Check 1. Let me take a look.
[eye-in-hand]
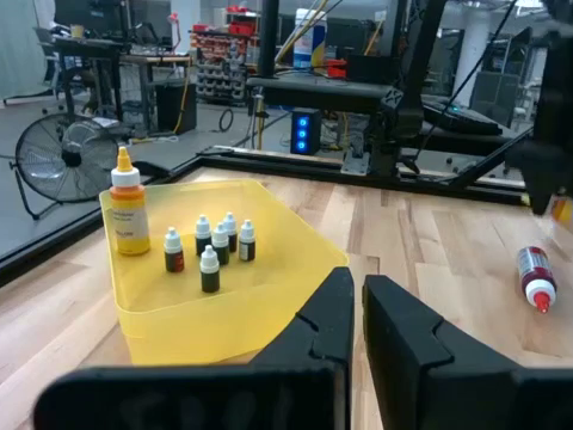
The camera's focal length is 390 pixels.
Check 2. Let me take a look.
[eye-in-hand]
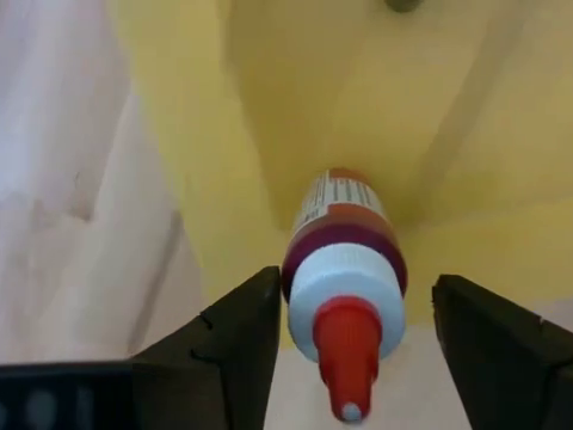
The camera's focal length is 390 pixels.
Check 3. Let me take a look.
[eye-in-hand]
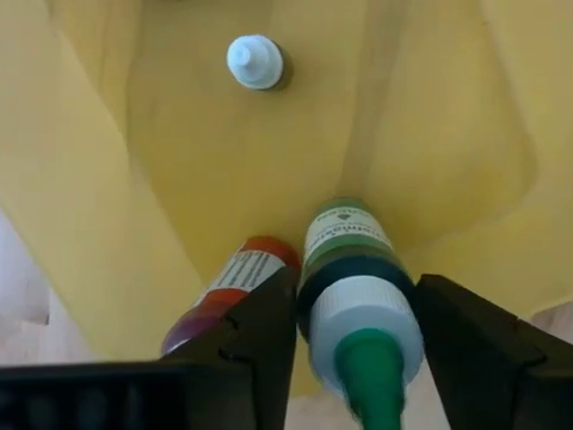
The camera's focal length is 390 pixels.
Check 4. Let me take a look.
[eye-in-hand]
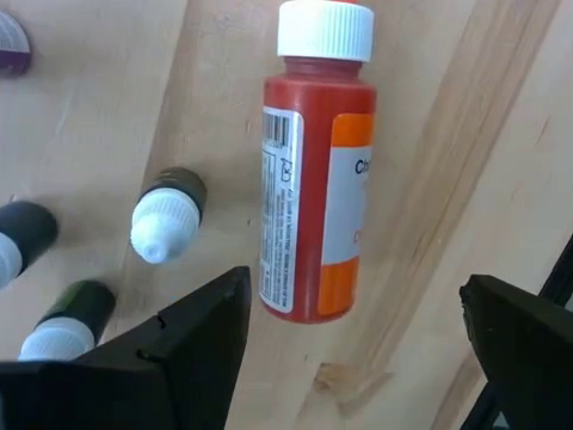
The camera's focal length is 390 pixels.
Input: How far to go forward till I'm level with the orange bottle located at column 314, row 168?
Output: roughly 0.010 m
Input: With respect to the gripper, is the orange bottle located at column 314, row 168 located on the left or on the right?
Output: left
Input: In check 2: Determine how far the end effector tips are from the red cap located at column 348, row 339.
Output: roughly 0.038 m
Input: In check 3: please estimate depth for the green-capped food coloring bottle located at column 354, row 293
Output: roughly 0.090 m
